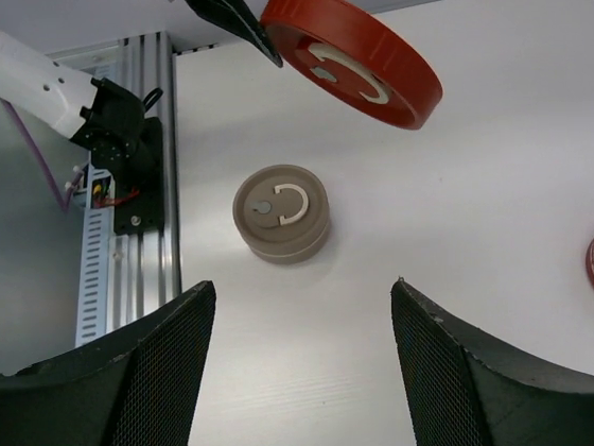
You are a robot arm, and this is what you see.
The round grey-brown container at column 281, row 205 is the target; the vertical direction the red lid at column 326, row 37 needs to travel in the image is down.
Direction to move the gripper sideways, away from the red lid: left.
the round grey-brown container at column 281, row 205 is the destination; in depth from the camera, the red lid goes farther
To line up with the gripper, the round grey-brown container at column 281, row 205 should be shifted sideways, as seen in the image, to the right.
